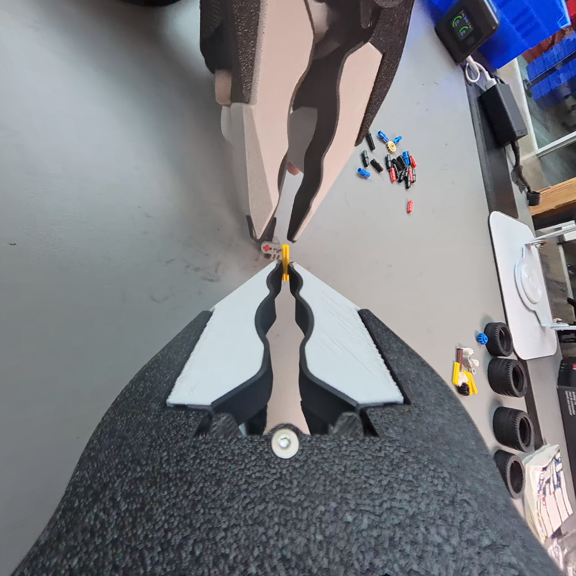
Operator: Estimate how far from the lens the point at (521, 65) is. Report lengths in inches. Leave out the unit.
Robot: 130.1
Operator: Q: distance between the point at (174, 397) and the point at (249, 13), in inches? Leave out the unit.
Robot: 5.1
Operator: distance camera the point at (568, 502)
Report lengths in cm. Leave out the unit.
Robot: 32.0
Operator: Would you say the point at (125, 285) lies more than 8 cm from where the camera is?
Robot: Yes
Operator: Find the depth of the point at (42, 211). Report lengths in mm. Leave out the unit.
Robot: 123
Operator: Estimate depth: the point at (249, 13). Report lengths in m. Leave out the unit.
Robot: 0.085
